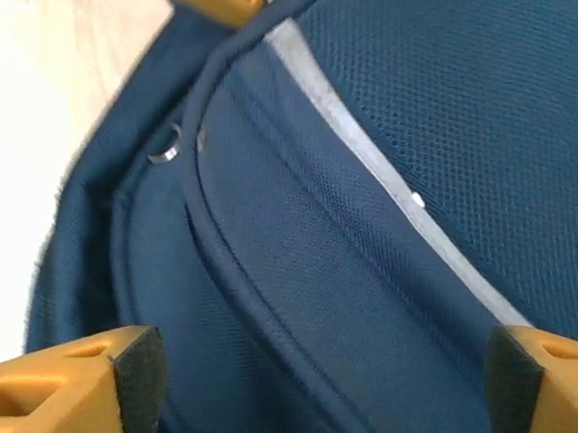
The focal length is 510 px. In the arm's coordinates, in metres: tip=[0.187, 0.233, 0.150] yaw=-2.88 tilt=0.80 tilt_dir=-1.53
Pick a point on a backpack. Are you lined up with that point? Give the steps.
Backpack: at (333, 230)
Going straight down, the gripper lands at: (301, 353)
Gap right in the picture: about 0.008 m
Gap up in the picture: about 0.030 m
Picture right, in the arm's axes = (cos(yaw), sin(yaw)) = (cos(-2.88), sin(-2.88)) = (-0.966, -0.259)
Picture up, in the arm's axes = (-sin(yaw), cos(yaw)) = (0.259, -0.966)
Move = gap right * picture right + gap up * picture up = 0.008 * (-0.966, -0.259) + 0.030 * (0.259, -0.966) = (0.000, -0.031) m
Target = tip + move = (0.187, 0.233) + (0.000, -0.031) = (0.187, 0.202) m
Length of the move = sqrt(0.000^2 + (-0.031)^2) = 0.031 m
Lined up (within 0.02 m)? 0.031 >= 0.02, so no
